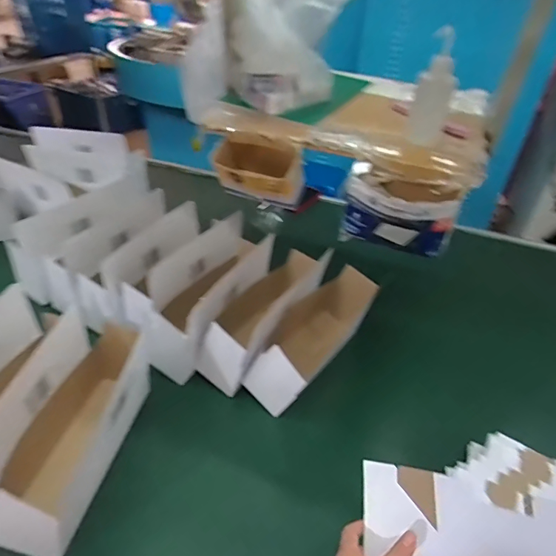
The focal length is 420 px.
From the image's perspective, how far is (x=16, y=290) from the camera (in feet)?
2.363

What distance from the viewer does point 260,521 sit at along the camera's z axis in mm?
665

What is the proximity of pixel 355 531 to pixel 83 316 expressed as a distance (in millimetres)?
684

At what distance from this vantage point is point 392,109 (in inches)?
31.90

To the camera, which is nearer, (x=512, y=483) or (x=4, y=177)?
(x=512, y=483)

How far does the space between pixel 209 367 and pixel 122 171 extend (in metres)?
0.712

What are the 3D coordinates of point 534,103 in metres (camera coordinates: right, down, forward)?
(1.343, -0.910, 2.185)

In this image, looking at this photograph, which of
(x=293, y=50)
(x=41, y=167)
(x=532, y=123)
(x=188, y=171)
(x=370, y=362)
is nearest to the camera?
(x=293, y=50)

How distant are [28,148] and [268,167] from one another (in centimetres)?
87.7

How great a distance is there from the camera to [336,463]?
2.390ft

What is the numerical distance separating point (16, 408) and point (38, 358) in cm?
7.2

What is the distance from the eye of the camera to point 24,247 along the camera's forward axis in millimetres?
897

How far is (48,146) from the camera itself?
126.8 centimetres

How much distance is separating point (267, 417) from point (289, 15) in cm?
74.8

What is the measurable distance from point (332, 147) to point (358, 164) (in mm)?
53

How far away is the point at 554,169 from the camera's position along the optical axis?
68.44 inches

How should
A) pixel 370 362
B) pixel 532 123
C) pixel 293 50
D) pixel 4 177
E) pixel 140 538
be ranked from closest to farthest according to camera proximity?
1. pixel 140 538
2. pixel 293 50
3. pixel 370 362
4. pixel 4 177
5. pixel 532 123

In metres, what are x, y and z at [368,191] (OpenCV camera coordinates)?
(0.141, -0.135, 0.649)

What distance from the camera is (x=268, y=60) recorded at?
30.74 inches

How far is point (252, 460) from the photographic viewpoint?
714mm

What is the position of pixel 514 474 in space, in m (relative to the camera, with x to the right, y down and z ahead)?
(0.370, 0.306, 0.652)

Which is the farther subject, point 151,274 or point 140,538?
point 151,274

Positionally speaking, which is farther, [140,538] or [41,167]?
[41,167]
